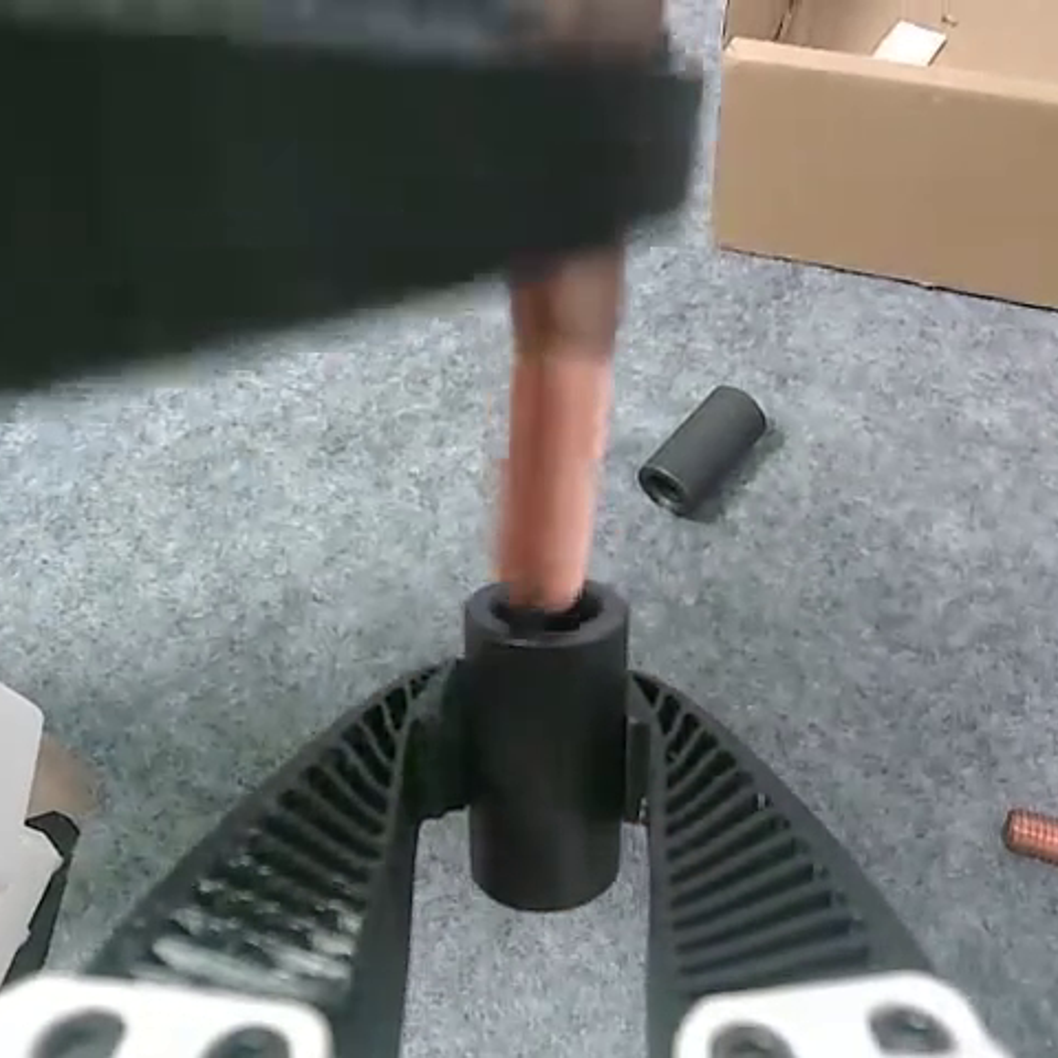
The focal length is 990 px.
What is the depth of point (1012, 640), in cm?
24.1
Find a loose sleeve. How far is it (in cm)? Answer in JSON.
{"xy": [706, 448], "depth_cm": 25.5}
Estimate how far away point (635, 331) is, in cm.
29.7
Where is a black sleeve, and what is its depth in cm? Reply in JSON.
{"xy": [541, 772], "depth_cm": 11.0}
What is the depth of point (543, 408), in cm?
9.7
